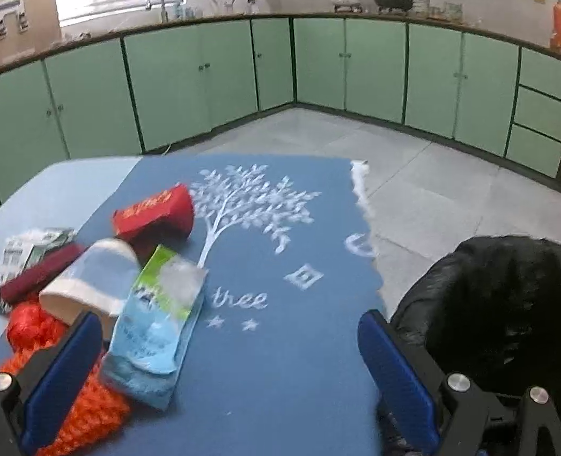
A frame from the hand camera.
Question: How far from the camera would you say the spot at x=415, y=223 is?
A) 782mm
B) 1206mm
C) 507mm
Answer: B

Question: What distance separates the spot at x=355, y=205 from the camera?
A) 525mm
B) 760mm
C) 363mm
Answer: C

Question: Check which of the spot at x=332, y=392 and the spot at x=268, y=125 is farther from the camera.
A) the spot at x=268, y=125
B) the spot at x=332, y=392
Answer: A

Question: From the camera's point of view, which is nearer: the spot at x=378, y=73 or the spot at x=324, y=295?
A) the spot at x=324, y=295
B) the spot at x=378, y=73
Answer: A

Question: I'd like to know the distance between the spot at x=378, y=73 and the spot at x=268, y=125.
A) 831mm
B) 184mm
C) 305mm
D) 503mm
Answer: A

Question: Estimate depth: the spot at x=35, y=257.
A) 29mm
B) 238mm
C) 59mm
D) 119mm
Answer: B

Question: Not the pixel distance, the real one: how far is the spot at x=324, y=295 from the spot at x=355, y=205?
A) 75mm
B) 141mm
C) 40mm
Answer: B

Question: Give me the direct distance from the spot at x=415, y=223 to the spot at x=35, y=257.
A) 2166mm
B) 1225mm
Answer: B

